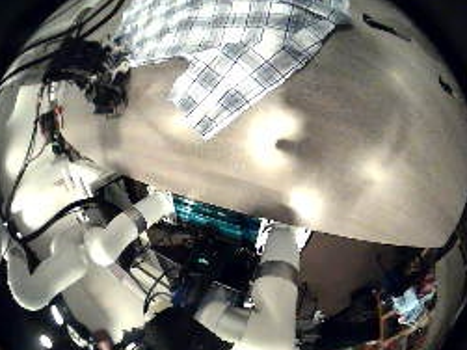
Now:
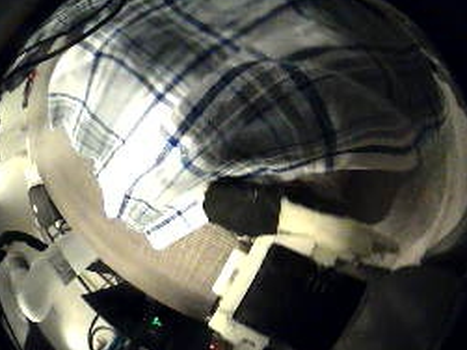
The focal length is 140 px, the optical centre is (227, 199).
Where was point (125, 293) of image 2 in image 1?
[181, 247]
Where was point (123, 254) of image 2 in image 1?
[194, 166]
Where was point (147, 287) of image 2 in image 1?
[204, 185]
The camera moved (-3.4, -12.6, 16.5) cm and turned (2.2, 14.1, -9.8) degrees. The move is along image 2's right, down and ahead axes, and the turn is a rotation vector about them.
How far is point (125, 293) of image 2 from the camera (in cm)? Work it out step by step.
Same point in image 1: (181, 247)
Lens distortion: too large to triangulate
Depth ~ 33.6 cm
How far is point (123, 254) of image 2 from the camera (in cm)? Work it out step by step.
Same point in image 1: (194, 166)
Lens distortion: too large to triangulate
Depth ~ 10.4 cm
